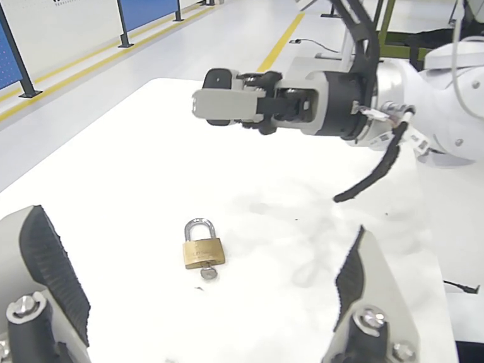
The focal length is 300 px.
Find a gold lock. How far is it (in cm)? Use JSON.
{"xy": [201, 251], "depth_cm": 33.5}
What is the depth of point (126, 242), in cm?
36.8
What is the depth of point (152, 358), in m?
0.264
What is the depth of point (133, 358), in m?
0.264
